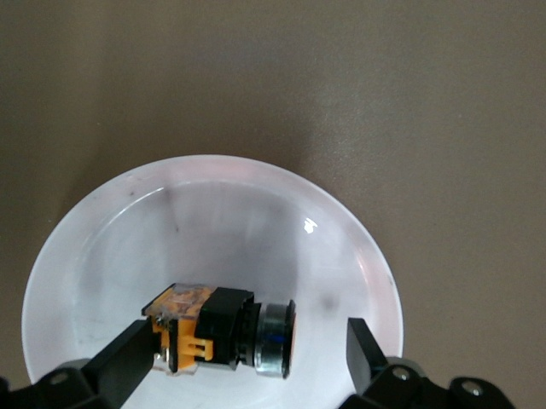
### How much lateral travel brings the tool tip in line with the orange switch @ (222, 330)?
Looks like 1.3 centimeters left.

